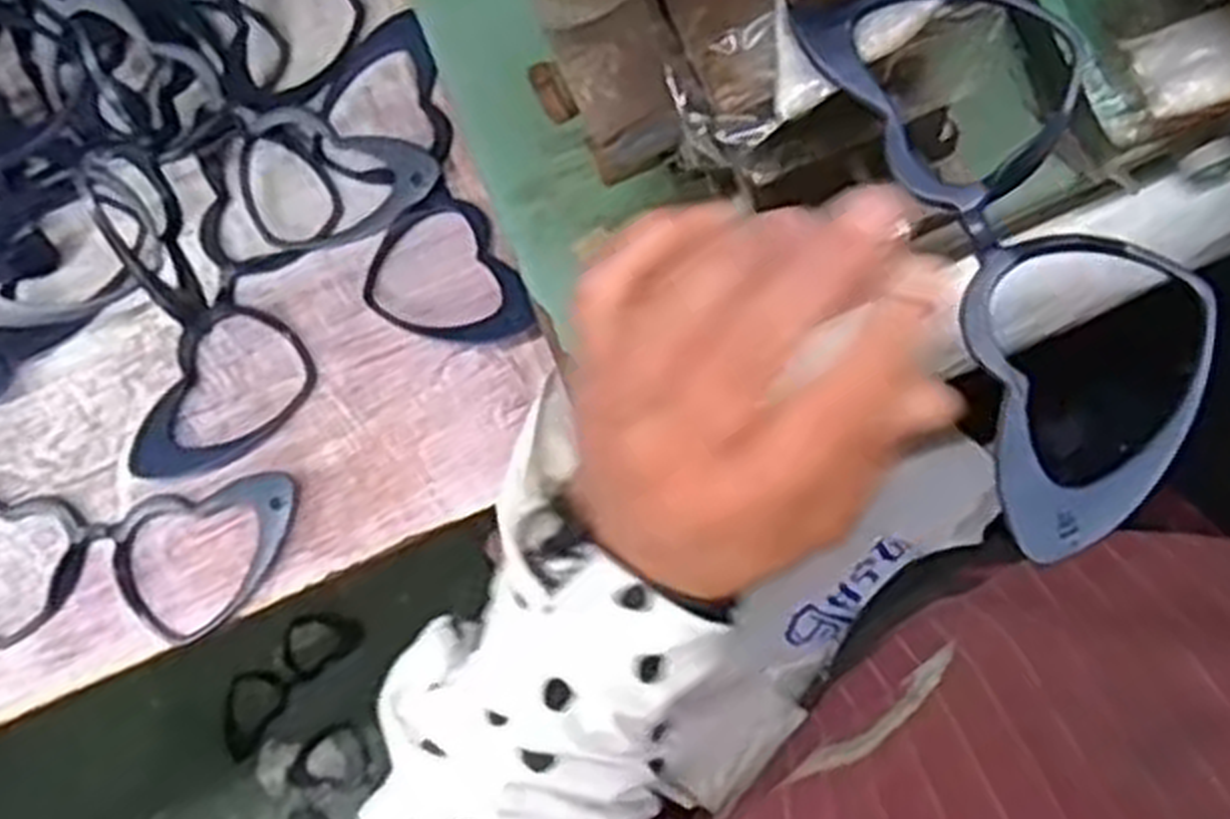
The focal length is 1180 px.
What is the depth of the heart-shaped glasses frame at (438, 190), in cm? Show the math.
Edge pixels: (371, 26), (502, 345)
True size: about 14.0 cm
Apparent size = sqrt((502 - 371)^2 + (345 - 26)^2) = 345 px
Depth = focal length * true size / apparent size = 1180 * 14.0 / 345 = 47.9 cm
